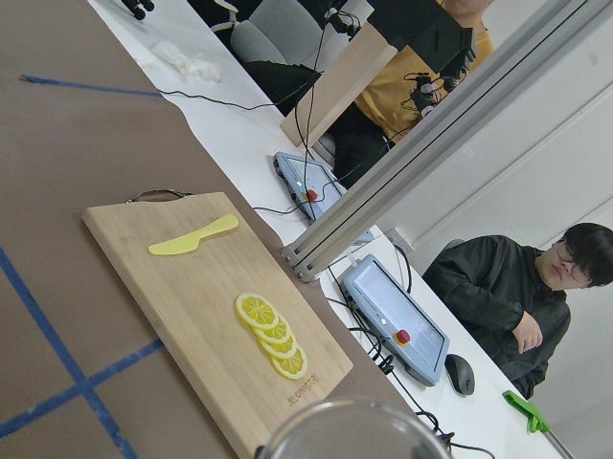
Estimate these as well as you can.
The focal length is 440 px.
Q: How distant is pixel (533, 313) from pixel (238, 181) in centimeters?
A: 109.0 cm
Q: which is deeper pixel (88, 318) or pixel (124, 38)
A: pixel (124, 38)
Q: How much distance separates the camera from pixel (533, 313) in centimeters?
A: 146.2 cm
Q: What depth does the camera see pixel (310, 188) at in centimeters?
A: 114.5 cm
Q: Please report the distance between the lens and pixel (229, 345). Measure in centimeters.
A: 49.7 cm
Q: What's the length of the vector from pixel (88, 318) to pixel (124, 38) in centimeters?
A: 87.5 cm
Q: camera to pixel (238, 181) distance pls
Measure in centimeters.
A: 99.1 cm
